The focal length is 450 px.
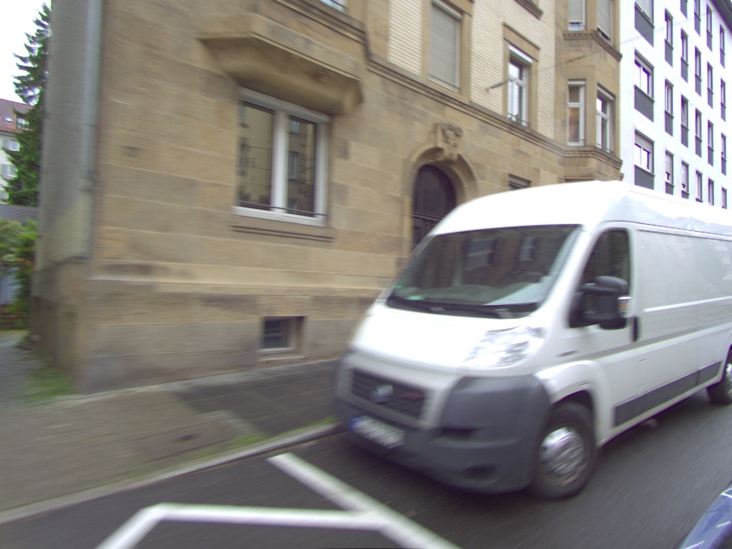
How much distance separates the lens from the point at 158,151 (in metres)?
6.01

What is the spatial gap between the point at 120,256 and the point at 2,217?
33.0 m

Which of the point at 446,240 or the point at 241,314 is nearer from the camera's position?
the point at 446,240

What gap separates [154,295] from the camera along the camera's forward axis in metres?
5.89

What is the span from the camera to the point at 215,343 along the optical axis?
21.0ft

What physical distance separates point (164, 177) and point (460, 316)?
14.9 ft

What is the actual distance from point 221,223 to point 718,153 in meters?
27.1

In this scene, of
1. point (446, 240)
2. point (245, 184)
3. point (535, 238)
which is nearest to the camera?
point (535, 238)

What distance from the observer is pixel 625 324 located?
363 cm

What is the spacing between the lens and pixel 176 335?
606 centimetres

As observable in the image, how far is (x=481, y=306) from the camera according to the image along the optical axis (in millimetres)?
3481

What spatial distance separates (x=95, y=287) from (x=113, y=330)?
545mm

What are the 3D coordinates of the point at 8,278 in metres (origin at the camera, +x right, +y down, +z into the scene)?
(-10.71, 0.12, 13.73)

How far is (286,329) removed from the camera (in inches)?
300

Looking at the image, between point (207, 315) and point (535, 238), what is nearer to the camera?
point (535, 238)

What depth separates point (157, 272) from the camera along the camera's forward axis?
598 cm

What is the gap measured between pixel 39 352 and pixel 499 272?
26.4 ft

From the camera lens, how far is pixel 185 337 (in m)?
6.15

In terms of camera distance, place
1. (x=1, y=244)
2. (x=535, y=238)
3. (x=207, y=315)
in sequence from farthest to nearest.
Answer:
(x=1, y=244) → (x=207, y=315) → (x=535, y=238)

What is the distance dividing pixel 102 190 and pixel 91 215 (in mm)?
598

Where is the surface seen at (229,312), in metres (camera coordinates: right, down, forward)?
(-1.95, 0.52, 6.53)

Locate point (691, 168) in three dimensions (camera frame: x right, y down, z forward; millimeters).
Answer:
(14891, -4655, 20527)

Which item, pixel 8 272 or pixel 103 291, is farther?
pixel 8 272
